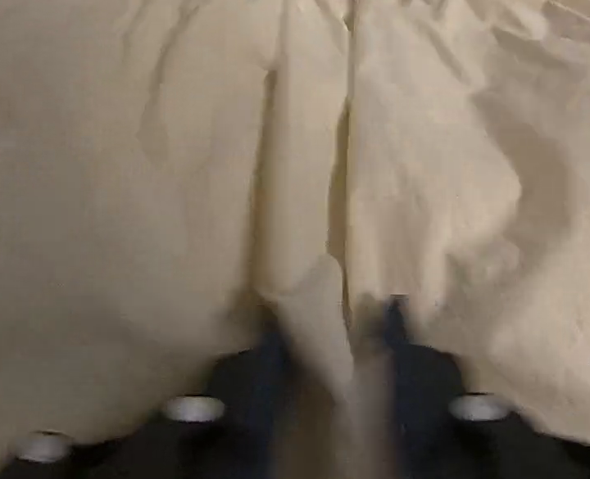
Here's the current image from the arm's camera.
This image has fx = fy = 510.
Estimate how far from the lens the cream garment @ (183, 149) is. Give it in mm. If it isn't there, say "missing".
150
